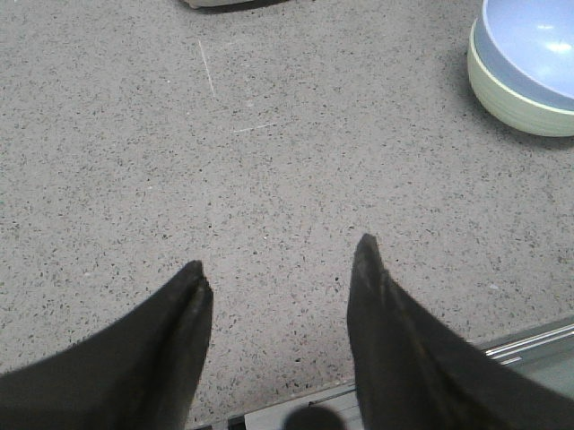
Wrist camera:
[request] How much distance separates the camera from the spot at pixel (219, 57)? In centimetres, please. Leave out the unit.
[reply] 41.7
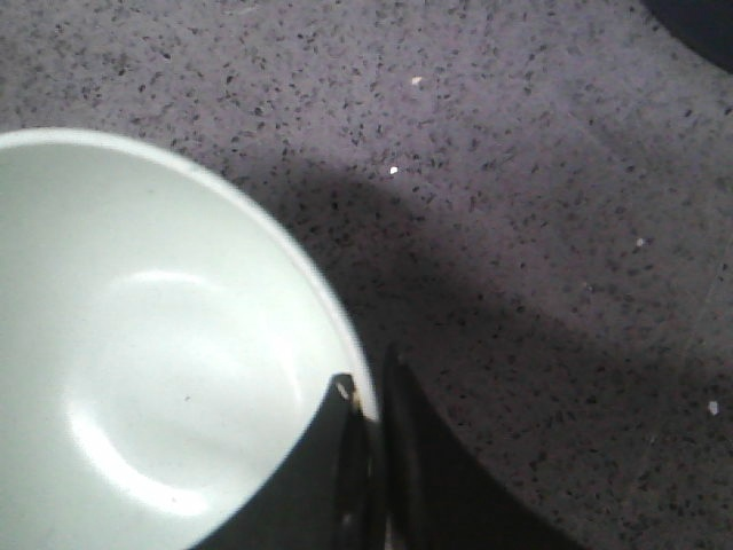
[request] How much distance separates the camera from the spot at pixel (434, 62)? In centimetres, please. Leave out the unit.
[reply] 19.2
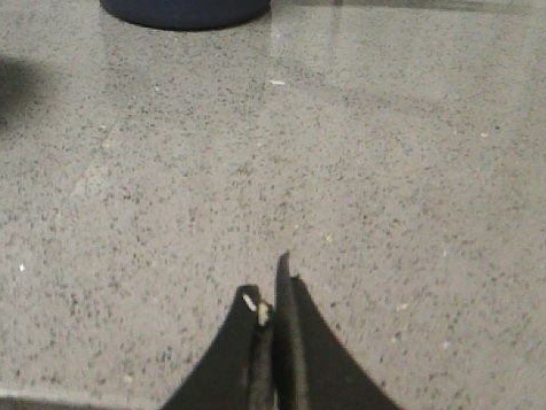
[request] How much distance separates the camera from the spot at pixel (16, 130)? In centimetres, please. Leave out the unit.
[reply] 32.7
